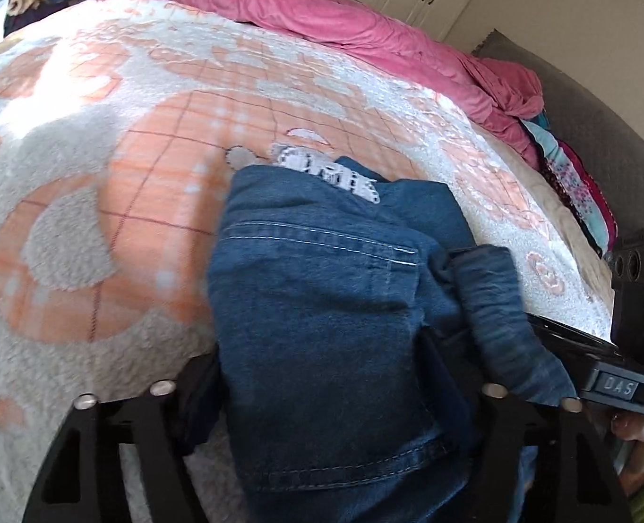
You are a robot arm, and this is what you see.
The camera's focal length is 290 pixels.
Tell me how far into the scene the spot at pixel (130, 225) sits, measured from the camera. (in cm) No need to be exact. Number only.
12

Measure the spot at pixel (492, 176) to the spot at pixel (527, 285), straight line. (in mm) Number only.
240

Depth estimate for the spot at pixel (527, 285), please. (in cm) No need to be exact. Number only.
24

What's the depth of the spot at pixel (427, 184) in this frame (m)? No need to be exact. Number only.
0.21

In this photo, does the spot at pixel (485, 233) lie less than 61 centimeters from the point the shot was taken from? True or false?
true

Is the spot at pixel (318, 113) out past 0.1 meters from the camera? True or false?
true

